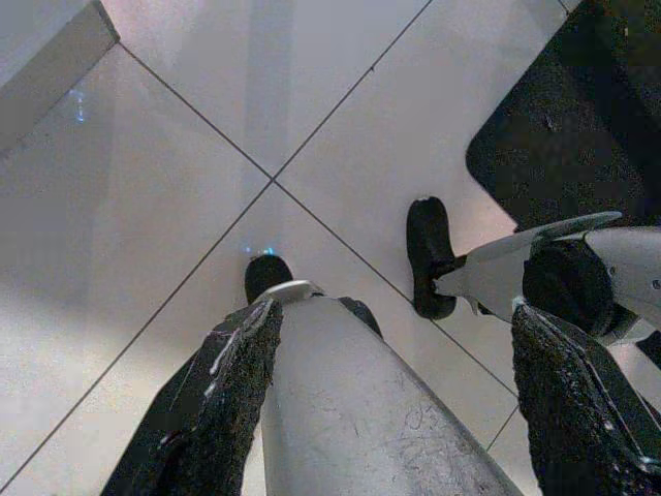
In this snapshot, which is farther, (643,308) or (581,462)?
(643,308)

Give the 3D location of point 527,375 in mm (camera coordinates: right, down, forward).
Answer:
(47, 31, 102)

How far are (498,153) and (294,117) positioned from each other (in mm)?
347

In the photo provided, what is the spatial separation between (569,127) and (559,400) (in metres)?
0.788

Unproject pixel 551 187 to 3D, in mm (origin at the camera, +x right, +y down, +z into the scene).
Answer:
(381, -105, 741)

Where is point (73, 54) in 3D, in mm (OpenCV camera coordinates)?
(-311, -229, 500)

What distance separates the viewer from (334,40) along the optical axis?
635 millimetres

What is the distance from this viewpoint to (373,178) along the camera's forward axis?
66.3cm

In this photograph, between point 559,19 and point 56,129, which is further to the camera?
point 559,19

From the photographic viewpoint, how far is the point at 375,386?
0.140m

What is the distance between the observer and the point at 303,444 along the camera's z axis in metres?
0.125

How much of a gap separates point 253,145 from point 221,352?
0.562 meters

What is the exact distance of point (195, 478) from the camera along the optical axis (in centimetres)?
7.0

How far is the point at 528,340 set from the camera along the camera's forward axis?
10.3 centimetres

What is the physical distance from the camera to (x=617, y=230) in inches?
13.25

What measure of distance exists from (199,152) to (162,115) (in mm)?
69

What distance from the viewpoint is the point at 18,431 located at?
1.835ft

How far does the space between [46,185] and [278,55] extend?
0.363 m

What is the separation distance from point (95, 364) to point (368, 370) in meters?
0.560

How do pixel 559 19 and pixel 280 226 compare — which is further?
pixel 559 19

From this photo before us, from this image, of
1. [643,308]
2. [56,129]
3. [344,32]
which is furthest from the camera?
[344,32]

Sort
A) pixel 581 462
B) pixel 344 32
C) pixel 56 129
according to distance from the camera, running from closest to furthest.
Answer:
1. pixel 581 462
2. pixel 56 129
3. pixel 344 32

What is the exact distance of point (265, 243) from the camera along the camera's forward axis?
62.9cm
